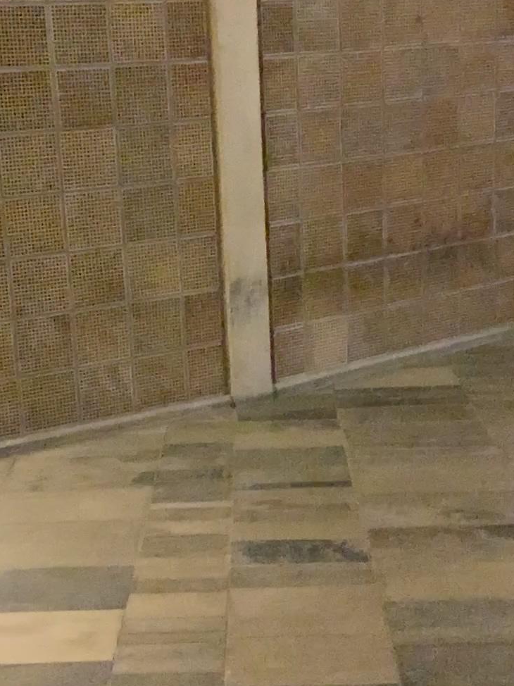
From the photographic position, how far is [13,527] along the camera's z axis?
3.96 meters

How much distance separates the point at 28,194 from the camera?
4510 mm

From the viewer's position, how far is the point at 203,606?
3385 mm

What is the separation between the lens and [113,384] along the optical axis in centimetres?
491

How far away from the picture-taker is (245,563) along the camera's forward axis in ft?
12.0

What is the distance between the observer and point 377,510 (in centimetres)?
400

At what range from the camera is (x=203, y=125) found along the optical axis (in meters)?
4.83

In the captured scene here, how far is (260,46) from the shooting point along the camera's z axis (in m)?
4.87

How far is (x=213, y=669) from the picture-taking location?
305cm
